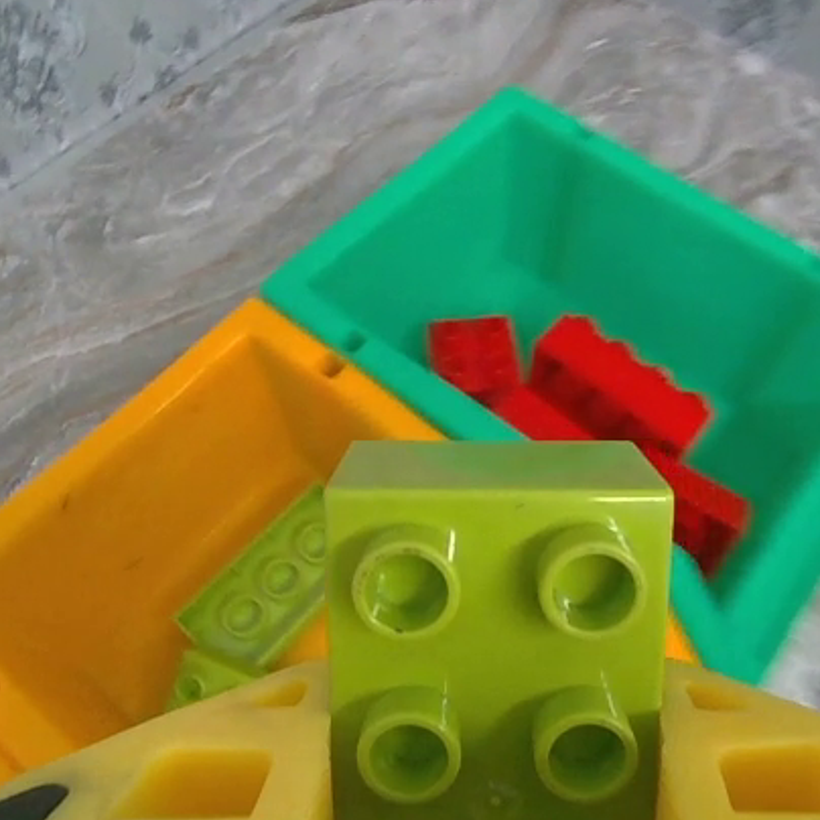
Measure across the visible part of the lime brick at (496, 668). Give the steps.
True size ≈ 3.0 cm
Opposite edges: (331, 668), (662, 668)
Size in the image = 662 − 331 = 331 px
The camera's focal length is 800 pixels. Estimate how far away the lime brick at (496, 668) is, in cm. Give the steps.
Distance from the camera = focal length × true size ÷ size in the image = 800 × 3.0 ÷ 331 = 7.3 cm
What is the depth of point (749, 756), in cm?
7.0
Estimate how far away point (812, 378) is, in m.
0.269
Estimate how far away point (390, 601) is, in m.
0.071
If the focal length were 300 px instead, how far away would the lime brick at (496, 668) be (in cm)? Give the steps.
Distance from the camera = focal length × true size ÷ size in the image = 300 × 3.0 ÷ 331 = 2.7 cm
